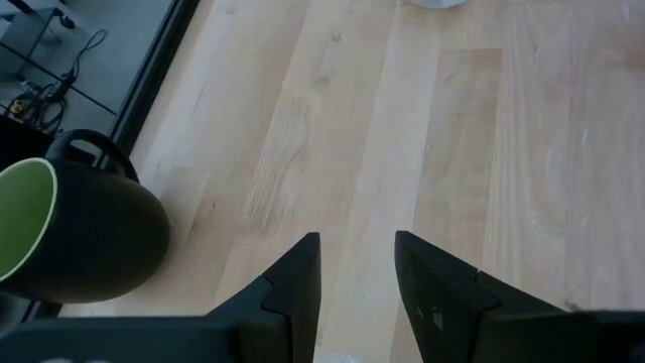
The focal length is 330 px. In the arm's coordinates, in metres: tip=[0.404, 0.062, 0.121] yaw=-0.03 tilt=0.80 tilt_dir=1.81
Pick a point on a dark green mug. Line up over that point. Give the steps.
Dark green mug: pixel (86, 230)
Spot straight below the gripper: (391, 286)
Error right in the image: about -0.184 m
Error up in the image: about 0.031 m
Image right, in the arm's axes = (cos(yaw), sin(yaw)) = (cos(-0.03), sin(-0.03)) = (1.000, -0.030)
Image up, in the arm's axes = (-sin(yaw), cos(yaw)) = (0.030, 1.000)
Move = error right * image right + error up * image up = -0.184 * (1.000, -0.030) + 0.031 * (0.030, 1.000) = (-0.183, 0.037) m
Goal = tip + move = (0.404, 0.062) + (-0.183, 0.037) = (0.221, 0.099) m
Length of the move = sqrt((-0.183)^2 + 0.037^2) = 0.187 m
Already lined up (within 0.02 m)? 0.187 >= 0.02, so no
